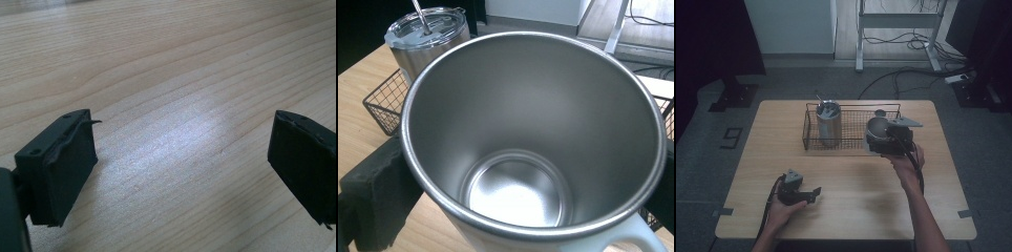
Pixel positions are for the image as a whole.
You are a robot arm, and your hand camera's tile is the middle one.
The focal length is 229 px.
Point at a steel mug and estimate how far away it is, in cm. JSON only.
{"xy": [530, 146], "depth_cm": 12.7}
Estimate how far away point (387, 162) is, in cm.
6.5
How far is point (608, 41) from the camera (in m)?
1.582
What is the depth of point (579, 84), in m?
0.098
